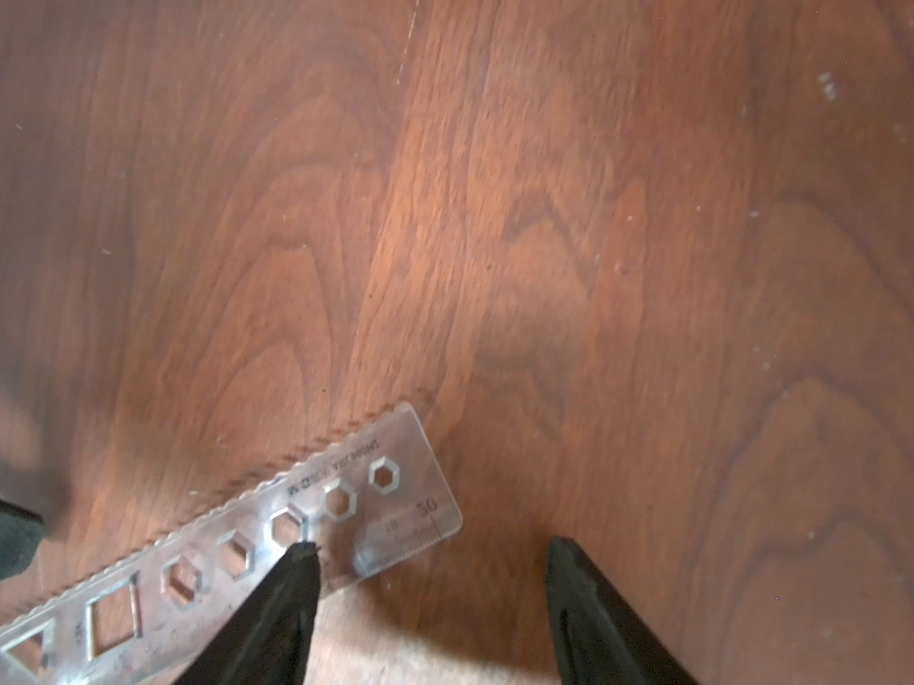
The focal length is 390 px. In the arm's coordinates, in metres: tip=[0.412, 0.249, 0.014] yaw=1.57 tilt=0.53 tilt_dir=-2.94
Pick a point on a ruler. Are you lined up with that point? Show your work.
Ruler: pixel (365, 500)
Spot straight below the gripper: (442, 557)
Offset right in the picture: about -0.020 m
Offset up in the picture: about 0.013 m
Picture right, in the arm's axes = (cos(yaw), sin(yaw)) = (cos(1.57), sin(1.57)) = (0.001, 1.000)
Picture up, in the arm's axes = (-sin(yaw), cos(yaw)) = (-1.000, 0.001)
Move = offset right * picture right + offset up * picture up = -0.020 * (0.001, 1.000) + 0.013 * (-1.000, 0.001) = (-0.013, -0.020) m
Target = tip + move = (0.412, 0.249) + (-0.013, -0.020) = (0.399, 0.229) m
Length of the move = sqrt((-0.013)^2 + (-0.020)^2) = 0.024 m
Lined up (within 0.02 m)? 0.024 >= 0.02, so no
